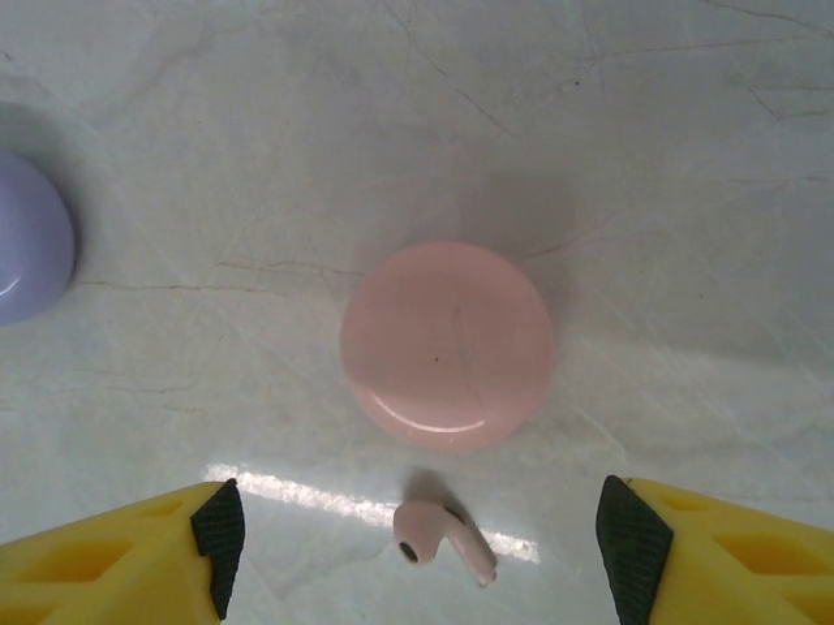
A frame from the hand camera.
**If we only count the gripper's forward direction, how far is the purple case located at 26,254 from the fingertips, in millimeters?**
roughly 58mm

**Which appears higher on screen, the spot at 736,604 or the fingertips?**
the fingertips

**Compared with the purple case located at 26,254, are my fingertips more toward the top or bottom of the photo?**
bottom

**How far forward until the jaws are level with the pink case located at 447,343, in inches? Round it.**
roughly 1in

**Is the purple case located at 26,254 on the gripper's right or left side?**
left

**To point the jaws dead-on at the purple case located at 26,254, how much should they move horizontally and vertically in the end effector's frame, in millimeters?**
103mm left and 28mm up

